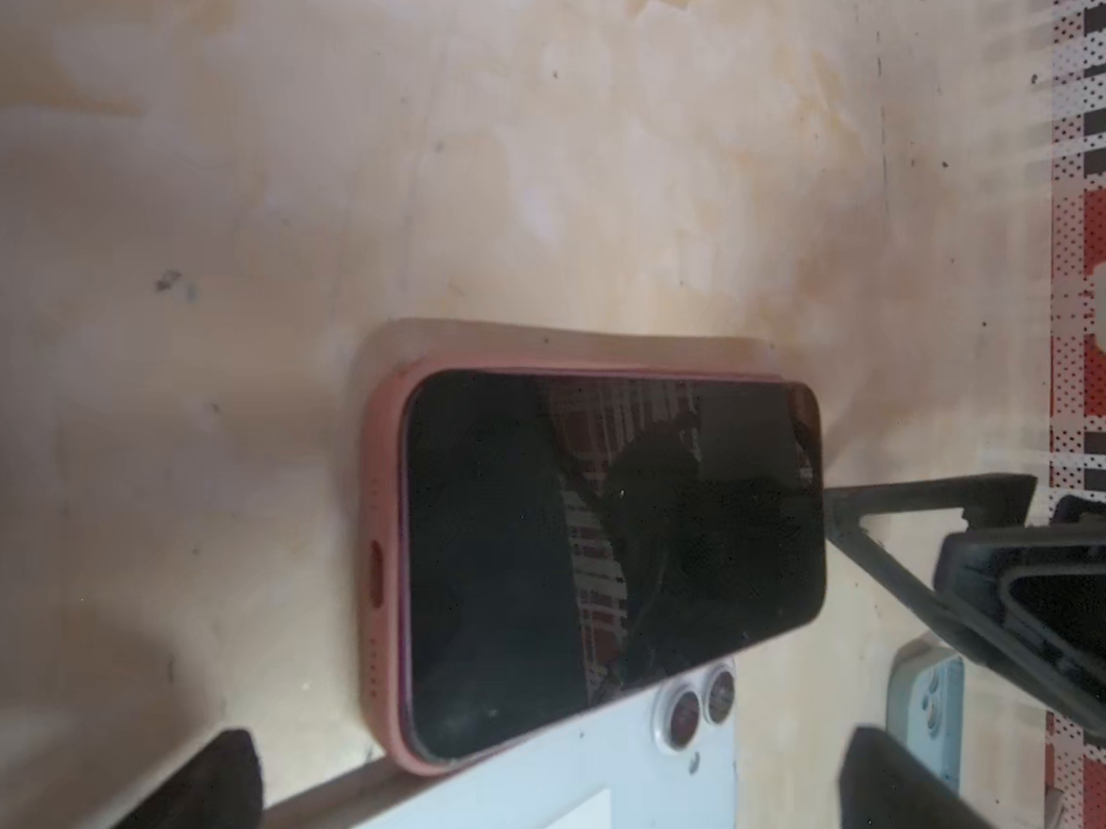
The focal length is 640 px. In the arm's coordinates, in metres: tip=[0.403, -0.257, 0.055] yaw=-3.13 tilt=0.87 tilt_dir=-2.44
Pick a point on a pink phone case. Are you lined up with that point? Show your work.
Pink phone case: pixel (381, 436)
Spot straight below the gripper: (424, 705)
Error right in the picture ≈ -0.007 m
Error up in the picture ≈ 0.046 m
Picture right, in the arm's axes = (cos(yaw), sin(yaw)) = (cos(-3.13), sin(-3.13)) = (-1.000, -0.012)
Picture up, in the arm's axes = (-sin(yaw), cos(yaw)) = (0.012, -1.000)
Move = error right × picture right + error up × picture up = -0.007 × (-1.000, -0.012) + 0.046 × (0.012, -1.000) = (0.008, -0.046) m
Target = tip + move = (0.403, -0.257) + (0.008, -0.046) = (0.411, -0.303) m
Length of the move = √(0.008² + (-0.046)²) = 0.047 m
Lined up (within 0.02 m)? 0.047 ≥ 0.02, so no
